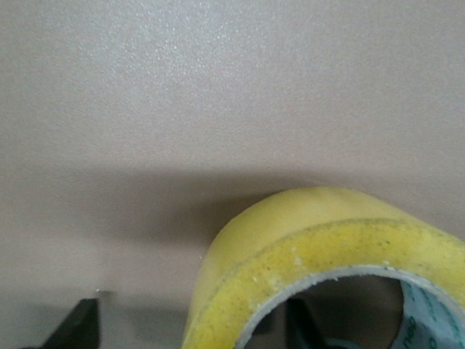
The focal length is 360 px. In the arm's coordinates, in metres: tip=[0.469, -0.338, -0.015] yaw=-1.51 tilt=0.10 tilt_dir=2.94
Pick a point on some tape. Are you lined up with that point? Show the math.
Tape: pixel (303, 237)
Spot straight below the gripper: (192, 310)
Offset right in the image ~ 0.037 m
Offset up in the image ~ 0.057 m
Image right, in the arm's axes = (cos(yaw), sin(yaw)) = (cos(-1.51), sin(-1.51)) = (0.061, -0.998)
Image up, in the arm's axes = (-sin(yaw), cos(yaw)) = (0.998, 0.061)
Move = offset right * image right + offset up * image up = 0.037 * (0.061, -0.998) + 0.057 * (0.998, 0.061) = (0.059, -0.033) m
New position = tip + move = (0.469, -0.338) + (0.059, -0.033) = (0.528, -0.371) m
Length of the move = sqrt(0.059**2 + (-0.033)**2) = 0.068 m
Lined up (within 0.02 m)? 0.068 >= 0.02, so no
